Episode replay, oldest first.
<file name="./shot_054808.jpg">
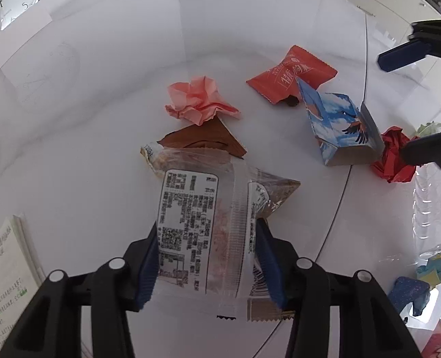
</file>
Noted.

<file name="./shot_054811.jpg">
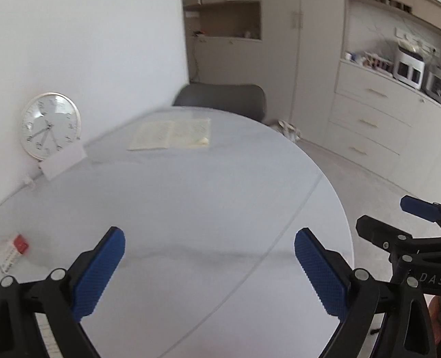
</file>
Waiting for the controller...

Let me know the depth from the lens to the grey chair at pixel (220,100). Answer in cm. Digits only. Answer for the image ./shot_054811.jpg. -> 98.0
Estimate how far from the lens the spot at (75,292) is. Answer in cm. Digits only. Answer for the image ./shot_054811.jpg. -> 6.0
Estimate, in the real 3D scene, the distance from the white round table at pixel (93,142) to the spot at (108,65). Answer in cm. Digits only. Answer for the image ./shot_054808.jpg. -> 11.1
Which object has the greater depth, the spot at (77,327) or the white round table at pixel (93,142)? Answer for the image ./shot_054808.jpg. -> white round table at pixel (93,142)
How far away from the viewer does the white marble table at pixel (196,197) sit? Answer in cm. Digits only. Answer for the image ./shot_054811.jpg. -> 55.0
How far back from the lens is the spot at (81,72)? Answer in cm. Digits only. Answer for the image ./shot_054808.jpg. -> 19.3
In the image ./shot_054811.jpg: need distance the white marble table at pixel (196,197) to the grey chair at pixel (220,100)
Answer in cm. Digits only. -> 61.3
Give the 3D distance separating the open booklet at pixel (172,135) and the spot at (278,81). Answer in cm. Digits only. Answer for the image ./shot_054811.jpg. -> 156.1
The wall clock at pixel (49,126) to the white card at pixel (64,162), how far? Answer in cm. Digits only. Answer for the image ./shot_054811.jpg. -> 15.3
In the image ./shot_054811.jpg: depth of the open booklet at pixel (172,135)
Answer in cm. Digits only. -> 79.2
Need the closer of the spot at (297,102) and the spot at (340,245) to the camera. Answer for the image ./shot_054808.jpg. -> spot at (340,245)
